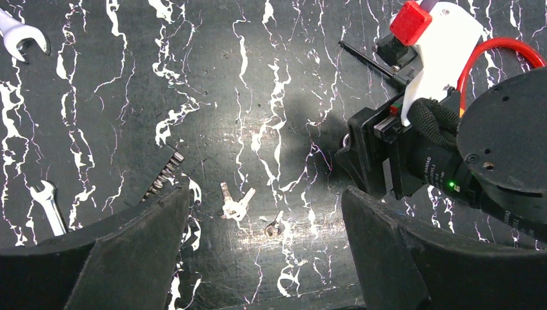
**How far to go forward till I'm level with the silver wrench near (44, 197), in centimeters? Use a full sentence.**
Depth-wise, along the approach, the silver wrench near (44, 197) lies in front of the fingers by 6.8 centimeters.

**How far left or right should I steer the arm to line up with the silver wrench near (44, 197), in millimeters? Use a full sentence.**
For the fingers to line up with the silver wrench near (44, 197), the hand should shift 228 millimeters to the left.

